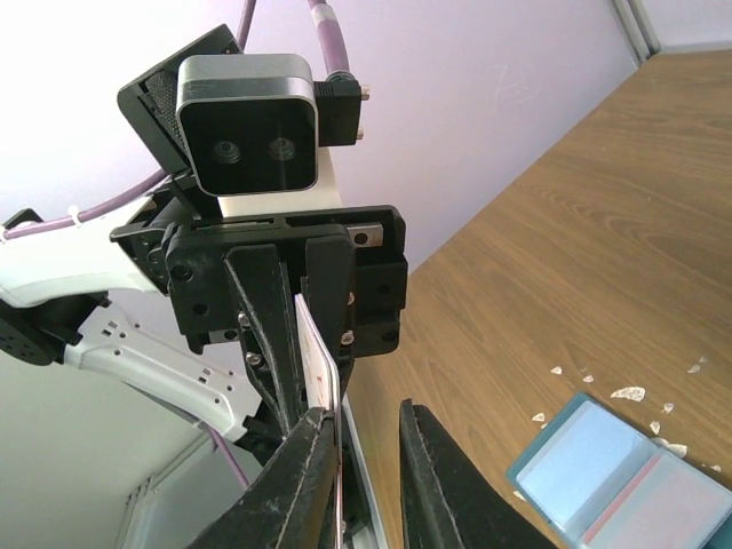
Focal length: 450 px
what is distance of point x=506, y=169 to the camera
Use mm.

Roughly 779 millimeters.

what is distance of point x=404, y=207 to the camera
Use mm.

Roughly 773 millimeters.

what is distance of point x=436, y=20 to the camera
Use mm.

Roughly 667 millimeters.

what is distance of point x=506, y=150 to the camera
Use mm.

Roughly 766 millimeters.

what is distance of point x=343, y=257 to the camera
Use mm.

Roughly 168 millimeters.

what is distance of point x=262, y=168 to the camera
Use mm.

Roughly 155 millimeters.

